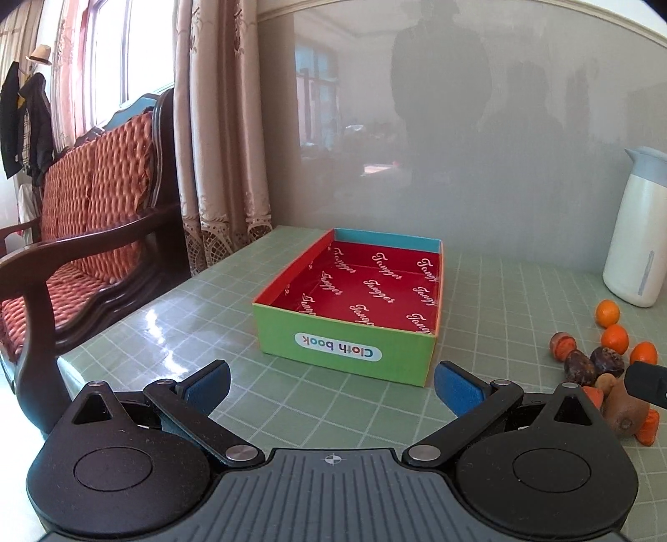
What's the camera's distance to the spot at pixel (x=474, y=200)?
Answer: 21.2in
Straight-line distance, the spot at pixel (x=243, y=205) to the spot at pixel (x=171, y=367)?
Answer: 19.5in
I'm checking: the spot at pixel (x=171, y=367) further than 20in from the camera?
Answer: no
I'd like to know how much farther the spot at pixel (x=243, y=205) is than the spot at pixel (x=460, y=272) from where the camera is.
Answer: 9.0in
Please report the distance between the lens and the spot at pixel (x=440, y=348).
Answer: 12.2in
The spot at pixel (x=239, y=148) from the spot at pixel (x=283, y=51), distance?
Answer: 10.3in
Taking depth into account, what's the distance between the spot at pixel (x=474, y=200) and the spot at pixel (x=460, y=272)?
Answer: 6.9in
